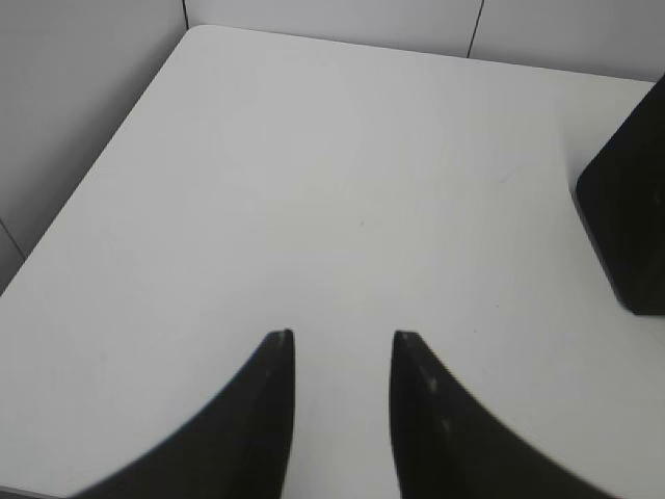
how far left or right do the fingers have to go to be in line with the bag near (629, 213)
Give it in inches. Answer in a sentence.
The lateral offset of the bag near (629, 213) from the gripper fingertips is 9.1 inches to the right.
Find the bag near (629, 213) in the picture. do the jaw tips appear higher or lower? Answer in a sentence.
The jaw tips are lower in the picture.
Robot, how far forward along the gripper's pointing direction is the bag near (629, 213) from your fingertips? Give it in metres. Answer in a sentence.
Along the gripper's pointing direction, the bag near (629, 213) lies ahead of the fingertips by 0.287 metres.
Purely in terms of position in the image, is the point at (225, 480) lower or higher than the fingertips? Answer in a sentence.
In the image, the point at (225, 480) appears lower than the fingertips.
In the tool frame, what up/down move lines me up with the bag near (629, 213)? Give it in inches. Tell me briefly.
You'd move 2.4 inches down.
